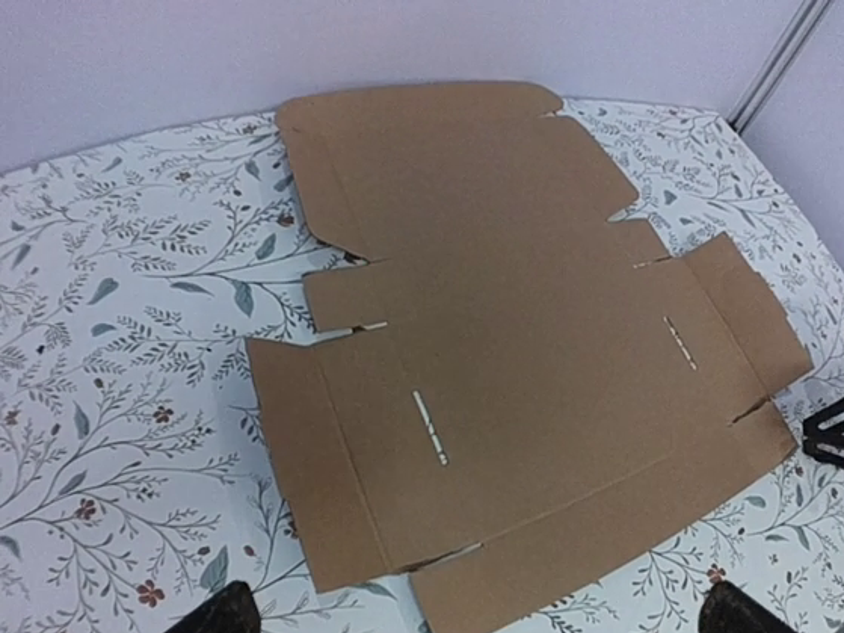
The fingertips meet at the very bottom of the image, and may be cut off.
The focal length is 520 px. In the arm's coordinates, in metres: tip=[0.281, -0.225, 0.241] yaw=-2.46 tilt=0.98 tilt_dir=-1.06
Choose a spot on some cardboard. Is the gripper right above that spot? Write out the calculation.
Cardboard: at (592, 373)
Going straight down, the gripper lands at: (385, 621)
Offset right in the image: about 0.157 m
Offset up in the image: about 0.200 m
Image right, in the arm's axes = (cos(yaw), sin(yaw)) = (cos(-2.46), sin(-2.46)) = (-0.777, -0.630)
Image up, in the arm's axes = (-sin(yaw), cos(yaw)) = (0.630, -0.777)
Move = offset right * image right + offset up * image up = 0.157 * (-0.777, -0.630) + 0.200 * (0.630, -0.777) = (0.004, -0.254) m
New position = tip + move = (0.281, -0.225) + (0.004, -0.254) = (0.285, -0.479) m
Length of the move = sqrt(0.004^2 + (-0.254)^2) = 0.254 m
Lined up (within 0.02 m)? 0.254 >= 0.02, so no
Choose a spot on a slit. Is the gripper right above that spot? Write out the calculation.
Slit: at (417, 396)
Going straight down, the gripper lands at: (385, 621)
Offset right in the image: about 0.013 m
Offset up in the image: about 0.162 m
Image right, in the arm's axes = (cos(yaw), sin(yaw)) = (cos(-2.46), sin(-2.46)) = (-0.777, -0.630)
Image up, in the arm's axes = (-sin(yaw), cos(yaw)) = (0.630, -0.777)
Move = offset right * image right + offset up * image up = 0.013 * (-0.777, -0.630) + 0.162 * (0.630, -0.777) = (0.092, -0.134) m
New position = tip + move = (0.281, -0.225) + (0.092, -0.134) = (0.373, -0.359) m
Length of the move = sqrt(0.092^2 + (-0.134)^2) = 0.163 m
Lined up (within 0.02 m)? 0.163 >= 0.02, so no
